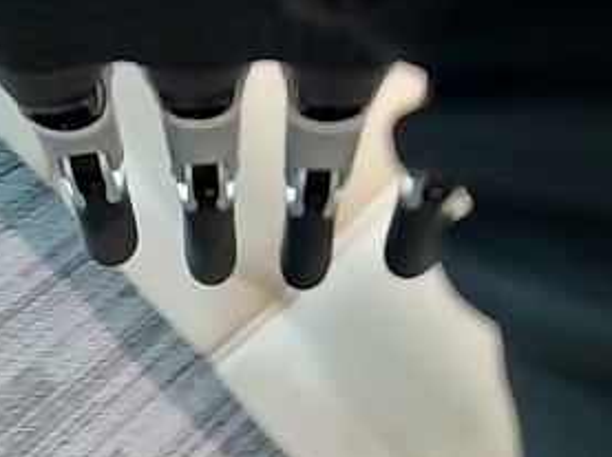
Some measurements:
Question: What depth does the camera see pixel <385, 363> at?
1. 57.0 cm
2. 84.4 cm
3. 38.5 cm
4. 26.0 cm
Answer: 3. 38.5 cm

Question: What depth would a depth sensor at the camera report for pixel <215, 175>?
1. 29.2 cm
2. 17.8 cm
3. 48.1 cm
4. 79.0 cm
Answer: 2. 17.8 cm

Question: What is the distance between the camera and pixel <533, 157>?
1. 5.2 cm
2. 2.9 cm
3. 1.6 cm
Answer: 1. 5.2 cm

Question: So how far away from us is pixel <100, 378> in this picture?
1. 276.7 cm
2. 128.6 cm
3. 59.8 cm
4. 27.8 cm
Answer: 3. 59.8 cm

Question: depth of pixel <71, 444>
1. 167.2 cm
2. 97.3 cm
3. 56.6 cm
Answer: 3. 56.6 cm

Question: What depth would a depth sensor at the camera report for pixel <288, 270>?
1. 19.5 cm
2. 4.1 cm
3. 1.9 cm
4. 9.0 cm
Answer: 1. 19.5 cm

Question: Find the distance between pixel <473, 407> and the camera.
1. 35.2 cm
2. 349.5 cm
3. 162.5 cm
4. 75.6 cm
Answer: 1. 35.2 cm

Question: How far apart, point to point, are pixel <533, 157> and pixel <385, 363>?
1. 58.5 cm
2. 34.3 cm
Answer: 2. 34.3 cm

